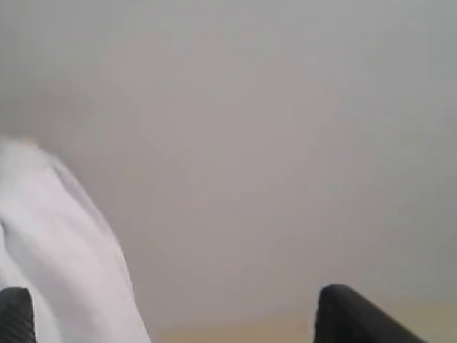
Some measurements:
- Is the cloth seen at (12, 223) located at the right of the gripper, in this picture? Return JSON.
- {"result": false}
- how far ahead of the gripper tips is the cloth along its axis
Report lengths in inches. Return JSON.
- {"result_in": 6.1}
